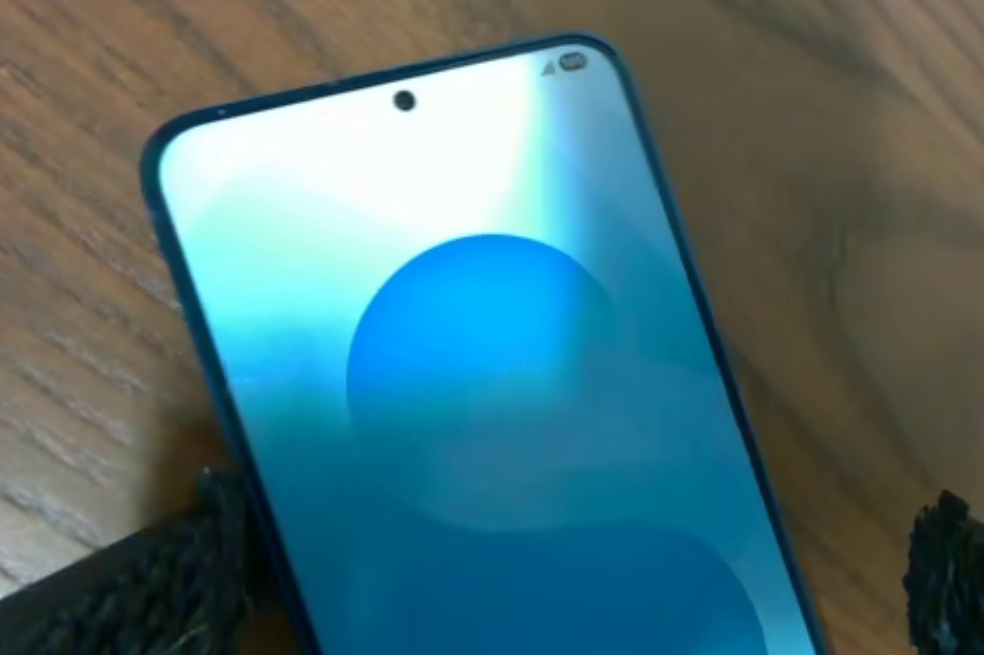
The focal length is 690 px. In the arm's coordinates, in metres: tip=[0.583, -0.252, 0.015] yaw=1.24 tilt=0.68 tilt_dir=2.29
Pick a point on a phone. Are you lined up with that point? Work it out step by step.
Phone: pixel (480, 385)
Where the gripper would land if lowered straight down: (561, 531)
Error right in the picture ≈ -0.013 m
Error up in the picture ≈ 0.021 m
Picture right, in the arm's axes = (cos(yaw), sin(yaw)) = (cos(1.24), sin(1.24)) = (0.325, 0.946)
Picture up, in the arm's axes = (-sin(yaw), cos(yaw)) = (-0.946, 0.325)
Move = error right * picture right + error up * picture up = -0.013 * (0.325, 0.946) + 0.021 * (-0.946, 0.325) = (-0.024, -0.005) m
Target = tip + move = (0.583, -0.252) + (-0.024, -0.005) = (0.559, -0.257) m
Length of the move = sqrt((-0.024)^2 + (-0.005)^2) = 0.025 m
Lined up (within 0.02 m)? 0.025 >= 0.02, so no
